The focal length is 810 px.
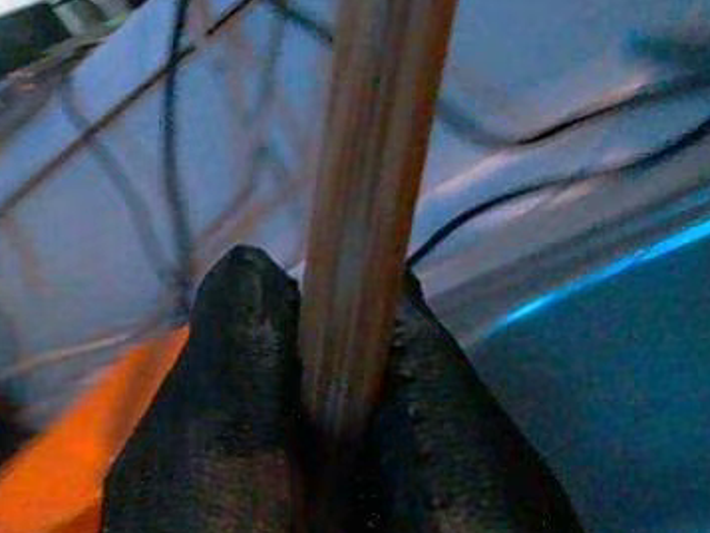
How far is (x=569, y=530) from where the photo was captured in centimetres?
6.5

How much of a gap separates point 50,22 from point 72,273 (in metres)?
0.271

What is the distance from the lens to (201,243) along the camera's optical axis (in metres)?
0.542

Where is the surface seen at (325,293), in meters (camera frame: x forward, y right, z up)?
(0.070, -0.003, -0.002)

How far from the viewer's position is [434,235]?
49.1cm

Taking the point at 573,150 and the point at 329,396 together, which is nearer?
the point at 329,396

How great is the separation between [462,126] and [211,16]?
6.16 inches

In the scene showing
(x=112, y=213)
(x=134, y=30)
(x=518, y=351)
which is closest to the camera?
(x=518, y=351)

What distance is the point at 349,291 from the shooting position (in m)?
0.068

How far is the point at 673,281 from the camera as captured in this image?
0.366 m

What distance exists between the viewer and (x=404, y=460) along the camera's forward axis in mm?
66

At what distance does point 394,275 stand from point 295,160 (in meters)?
0.430

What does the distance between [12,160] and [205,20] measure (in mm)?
201

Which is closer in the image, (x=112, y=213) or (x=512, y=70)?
(x=512, y=70)

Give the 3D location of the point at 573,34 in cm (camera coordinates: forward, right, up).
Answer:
(40.8, 10.8, 11.6)

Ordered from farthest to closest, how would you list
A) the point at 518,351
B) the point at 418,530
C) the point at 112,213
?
1. the point at 112,213
2. the point at 518,351
3. the point at 418,530

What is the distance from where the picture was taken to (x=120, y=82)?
0.490m

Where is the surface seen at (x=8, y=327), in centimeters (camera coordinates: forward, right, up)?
(67.1, -30.5, -5.4)

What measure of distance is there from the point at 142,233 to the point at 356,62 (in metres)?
0.514

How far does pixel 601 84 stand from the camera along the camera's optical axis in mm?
417

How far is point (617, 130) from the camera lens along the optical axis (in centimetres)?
42.2

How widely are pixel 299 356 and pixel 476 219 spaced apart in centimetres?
41.1

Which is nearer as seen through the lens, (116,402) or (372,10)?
(372,10)
